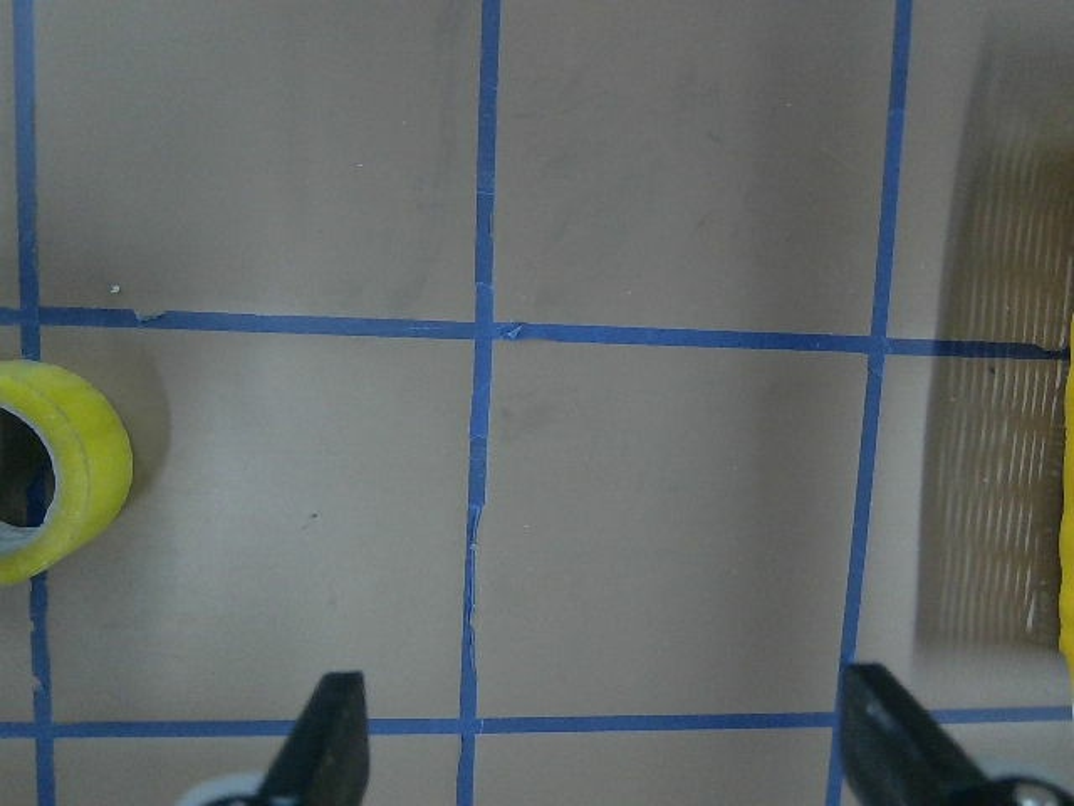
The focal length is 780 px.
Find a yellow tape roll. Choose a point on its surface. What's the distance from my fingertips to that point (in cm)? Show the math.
Where the fingertips would meet: at (599, 689), depth: about 16.0 cm
Yellow tape roll: at (69, 415), depth: about 38.6 cm
Forward = object depth - fingertip depth = 38.6 - 16.0 = 22.6 cm
Right of the fingertips: about -24.9 cm
Down from the fingertips: about -5.1 cm
Straight-line distance = sqrt(forward^2 + right^2 + down^2) = sqrt(22.6^2 + (-24.9)^2 + (-5.1)^2) = 34.0 cm
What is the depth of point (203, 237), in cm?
42.1
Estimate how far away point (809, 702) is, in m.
0.492
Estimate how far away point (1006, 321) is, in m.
0.474
